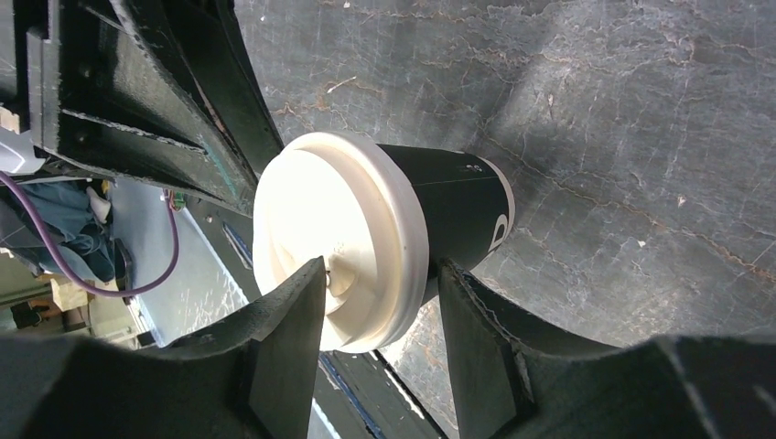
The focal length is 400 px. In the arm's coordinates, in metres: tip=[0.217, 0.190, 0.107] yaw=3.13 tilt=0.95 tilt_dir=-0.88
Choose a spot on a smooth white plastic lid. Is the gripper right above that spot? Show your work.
Smooth white plastic lid: pixel (338, 210)
Where the gripper would land: (381, 265)
Error right in the picture: about -0.004 m
Error up in the picture: about 0.023 m
Picture right, in the arm's axes = (cos(yaw), sin(yaw)) = (cos(3.13), sin(3.13)) = (-1.000, 0.012)
Picture up, in the arm's axes = (-sin(yaw), cos(yaw)) = (-0.012, -1.000)
Move = error right * picture right + error up * picture up = -0.004 * (-1.000, 0.012) + 0.023 * (-0.012, -1.000) = (0.004, -0.023) m
Goal = tip + move = (0.217, 0.190) + (0.004, -0.023) = (0.221, 0.167) m
Distance to move = sqrt(0.004^2 + (-0.023)^2) = 0.023 m
Lined up (within 0.02 m)? 0.023 >= 0.02, so no
